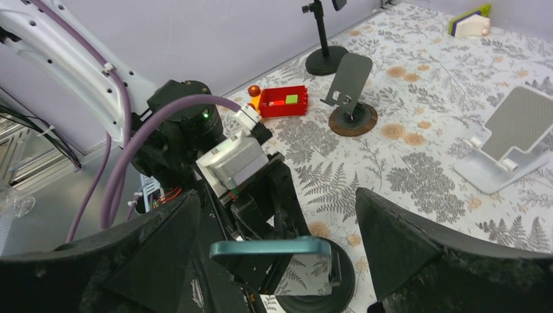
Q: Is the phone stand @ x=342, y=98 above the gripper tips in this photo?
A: yes
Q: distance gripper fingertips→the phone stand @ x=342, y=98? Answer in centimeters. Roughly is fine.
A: ~39 cm
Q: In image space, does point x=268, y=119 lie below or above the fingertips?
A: above
